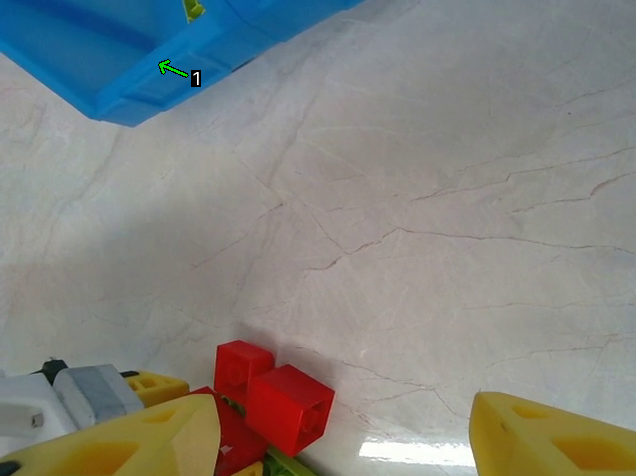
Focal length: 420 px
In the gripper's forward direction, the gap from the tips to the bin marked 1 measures 8 inches.
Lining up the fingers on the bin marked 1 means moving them 4 inches left and 3 inches up.
